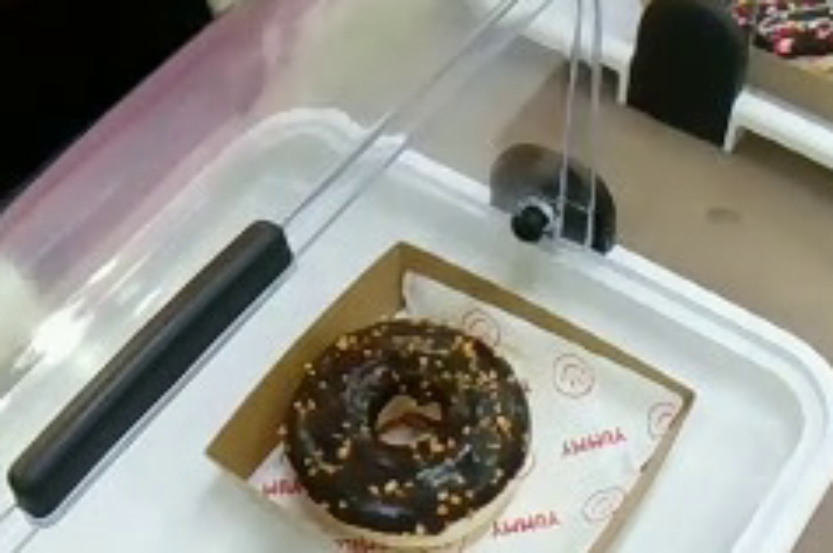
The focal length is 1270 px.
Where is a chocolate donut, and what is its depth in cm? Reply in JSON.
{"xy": [407, 414], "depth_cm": 48.2}
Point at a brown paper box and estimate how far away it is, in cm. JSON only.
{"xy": [243, 446], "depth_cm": 48.3}
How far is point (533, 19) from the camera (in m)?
0.389
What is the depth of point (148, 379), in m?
0.295
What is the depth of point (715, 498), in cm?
47.2
